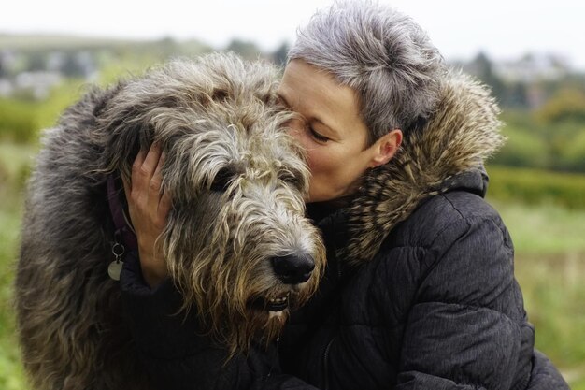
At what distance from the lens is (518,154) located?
16.2 m

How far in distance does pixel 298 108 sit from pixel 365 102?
314mm

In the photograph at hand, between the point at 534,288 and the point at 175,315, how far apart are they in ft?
26.2

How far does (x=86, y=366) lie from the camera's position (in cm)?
423

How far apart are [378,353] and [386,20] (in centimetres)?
154

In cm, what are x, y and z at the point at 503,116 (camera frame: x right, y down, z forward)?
(362, -135, 1457)

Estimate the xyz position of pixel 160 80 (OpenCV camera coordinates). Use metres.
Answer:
(-0.64, -0.55, 4.08)

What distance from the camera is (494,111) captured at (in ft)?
13.5

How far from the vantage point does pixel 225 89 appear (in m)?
3.96

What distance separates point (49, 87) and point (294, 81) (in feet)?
32.3

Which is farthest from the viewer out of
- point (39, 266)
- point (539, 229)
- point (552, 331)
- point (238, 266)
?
point (539, 229)

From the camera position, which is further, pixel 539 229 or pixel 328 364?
pixel 539 229

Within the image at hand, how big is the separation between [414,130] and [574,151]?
12624 mm

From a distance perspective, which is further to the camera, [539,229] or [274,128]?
[539,229]

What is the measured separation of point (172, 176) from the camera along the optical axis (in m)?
3.77

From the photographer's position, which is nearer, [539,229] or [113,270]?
[113,270]

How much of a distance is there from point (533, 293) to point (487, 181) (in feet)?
23.3

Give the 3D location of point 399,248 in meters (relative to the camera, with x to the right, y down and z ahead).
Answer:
(0.49, 0.24, 3.85)

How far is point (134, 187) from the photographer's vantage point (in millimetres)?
3861

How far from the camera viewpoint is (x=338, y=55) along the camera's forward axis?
3846 mm

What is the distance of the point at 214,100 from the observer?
3930 mm

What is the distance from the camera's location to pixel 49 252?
4.17 meters

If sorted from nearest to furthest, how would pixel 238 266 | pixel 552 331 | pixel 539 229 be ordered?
pixel 238 266 < pixel 552 331 < pixel 539 229
